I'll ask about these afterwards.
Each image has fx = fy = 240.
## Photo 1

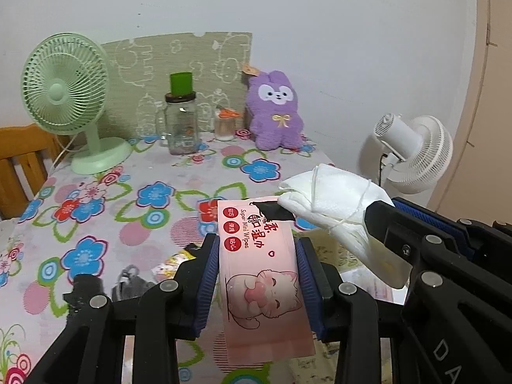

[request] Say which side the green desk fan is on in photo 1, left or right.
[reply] Left.
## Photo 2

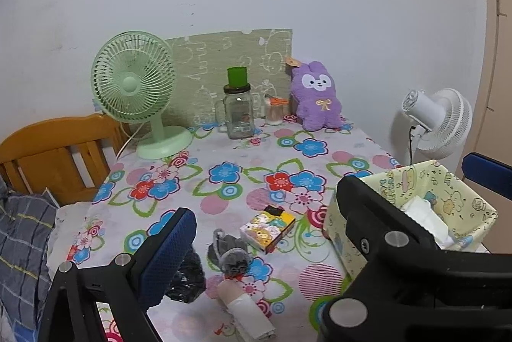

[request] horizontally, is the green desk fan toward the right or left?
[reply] Left.
